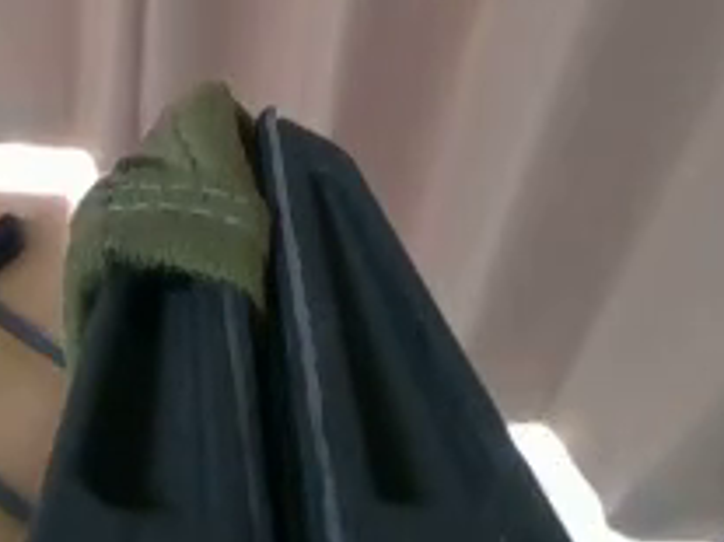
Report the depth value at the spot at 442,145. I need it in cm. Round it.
96 cm, roughly.

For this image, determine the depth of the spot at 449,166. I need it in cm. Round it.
Its depth is about 97 cm.

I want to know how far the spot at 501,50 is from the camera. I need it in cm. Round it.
87 cm, roughly.

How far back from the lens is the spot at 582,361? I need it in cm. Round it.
Around 106 cm.

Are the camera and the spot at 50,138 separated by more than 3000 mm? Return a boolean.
false

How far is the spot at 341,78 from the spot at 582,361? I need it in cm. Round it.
35 cm

